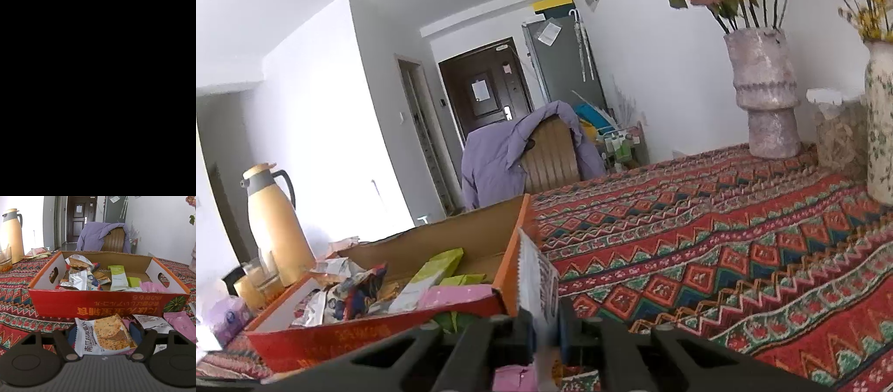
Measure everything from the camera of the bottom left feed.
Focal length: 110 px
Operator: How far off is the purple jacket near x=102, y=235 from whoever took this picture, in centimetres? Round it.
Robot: 103 cm
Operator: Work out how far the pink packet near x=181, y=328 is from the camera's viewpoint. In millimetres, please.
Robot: 169 mm
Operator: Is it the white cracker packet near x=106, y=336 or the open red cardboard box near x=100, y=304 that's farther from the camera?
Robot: the open red cardboard box
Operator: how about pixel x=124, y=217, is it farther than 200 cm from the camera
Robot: yes
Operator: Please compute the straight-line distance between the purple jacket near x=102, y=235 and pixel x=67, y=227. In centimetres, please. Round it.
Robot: 380 cm
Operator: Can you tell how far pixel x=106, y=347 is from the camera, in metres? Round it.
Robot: 0.12 m
